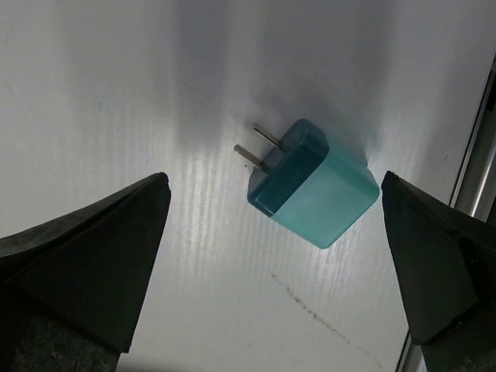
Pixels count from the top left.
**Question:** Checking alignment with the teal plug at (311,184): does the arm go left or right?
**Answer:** right

